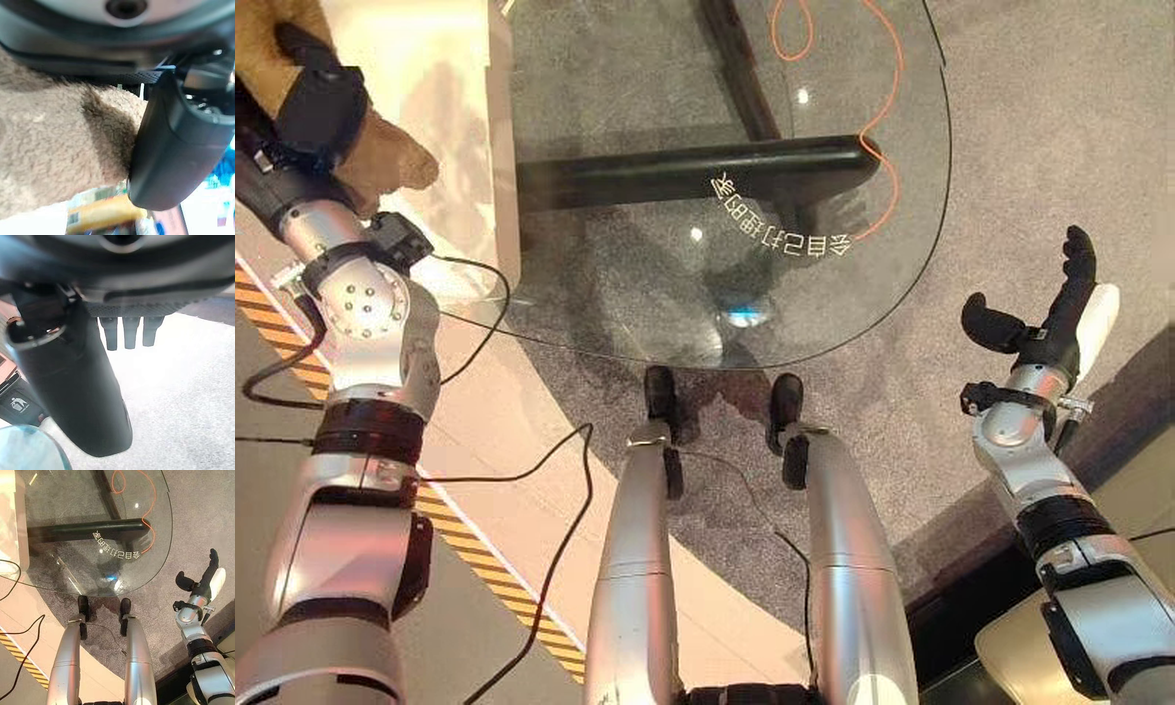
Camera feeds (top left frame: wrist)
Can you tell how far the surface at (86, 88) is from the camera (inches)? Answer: roughly 3.0 in
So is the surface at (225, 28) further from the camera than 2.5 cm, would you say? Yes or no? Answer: yes
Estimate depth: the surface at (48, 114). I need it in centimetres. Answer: roughly 6.7 cm
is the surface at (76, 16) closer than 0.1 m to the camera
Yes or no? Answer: yes
